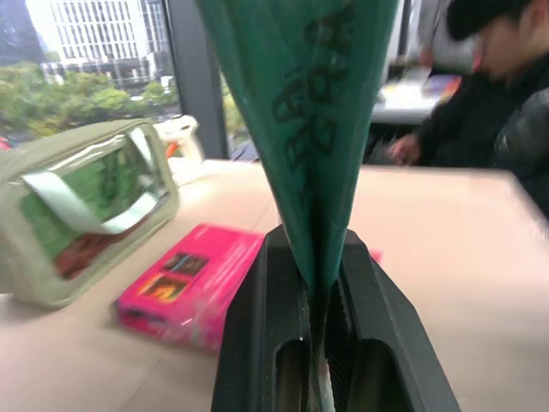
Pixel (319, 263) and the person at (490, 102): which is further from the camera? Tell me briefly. The person at (490, 102) is the more distant one.
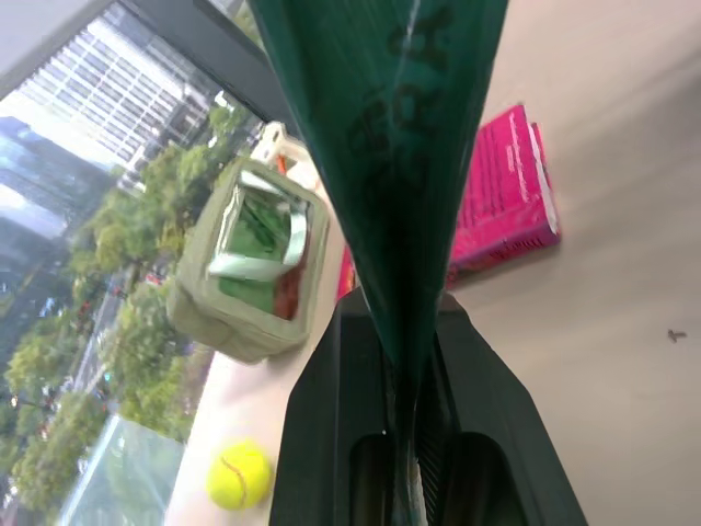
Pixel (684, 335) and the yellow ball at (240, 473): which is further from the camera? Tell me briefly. The yellow ball at (240, 473) is the more distant one.
